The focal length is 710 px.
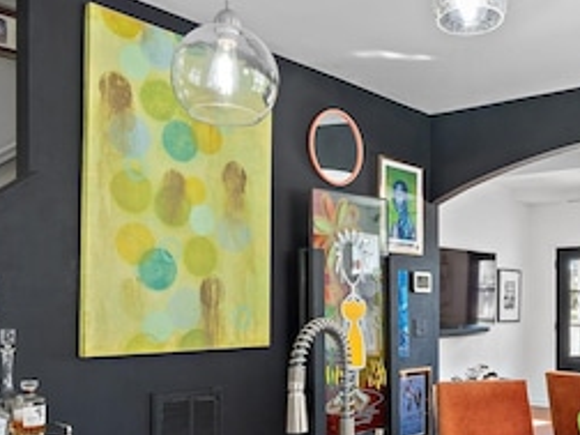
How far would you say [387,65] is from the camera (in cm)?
398

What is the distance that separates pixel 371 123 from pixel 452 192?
74 cm

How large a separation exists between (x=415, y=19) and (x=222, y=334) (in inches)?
67.0

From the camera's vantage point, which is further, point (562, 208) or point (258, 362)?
point (562, 208)

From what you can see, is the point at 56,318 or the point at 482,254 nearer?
the point at 56,318

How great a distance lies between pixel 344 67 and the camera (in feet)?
13.3

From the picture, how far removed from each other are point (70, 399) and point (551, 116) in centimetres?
302

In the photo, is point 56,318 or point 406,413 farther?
point 406,413

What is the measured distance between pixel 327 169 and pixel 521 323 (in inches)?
196

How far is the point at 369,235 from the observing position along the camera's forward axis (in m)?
4.11

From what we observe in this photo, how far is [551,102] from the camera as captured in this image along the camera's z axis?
4.20 metres

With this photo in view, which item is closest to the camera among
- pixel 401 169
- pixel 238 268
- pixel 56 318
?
pixel 56 318

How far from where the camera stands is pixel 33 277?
2.92m

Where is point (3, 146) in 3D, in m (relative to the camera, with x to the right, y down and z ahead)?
(-1.27, -0.30, 3.68)

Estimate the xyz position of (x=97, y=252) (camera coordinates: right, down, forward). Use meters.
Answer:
(-0.74, 0.16, 3.06)

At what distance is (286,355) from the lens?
3.75 meters

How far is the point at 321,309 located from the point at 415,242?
3.57 feet

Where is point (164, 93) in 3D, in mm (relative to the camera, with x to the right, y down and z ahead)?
(-508, -513, 3354)

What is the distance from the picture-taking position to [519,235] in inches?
321

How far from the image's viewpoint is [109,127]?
314 centimetres

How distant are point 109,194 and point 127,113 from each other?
0.35 metres

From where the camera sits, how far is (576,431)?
11.6 ft

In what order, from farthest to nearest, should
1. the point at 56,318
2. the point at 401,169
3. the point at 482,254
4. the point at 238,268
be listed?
the point at 482,254 > the point at 401,169 > the point at 238,268 > the point at 56,318
